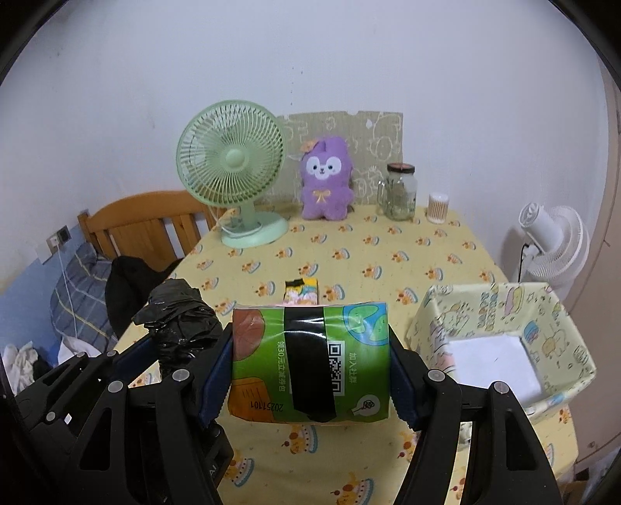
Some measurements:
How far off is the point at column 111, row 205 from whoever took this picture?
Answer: 768 mm
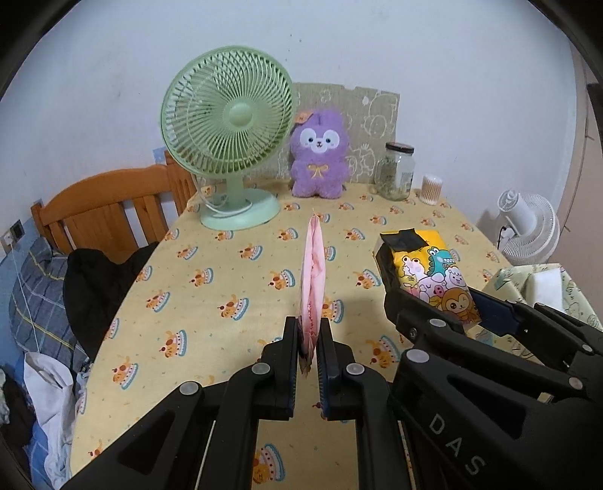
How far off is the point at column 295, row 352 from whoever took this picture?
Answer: 91 mm
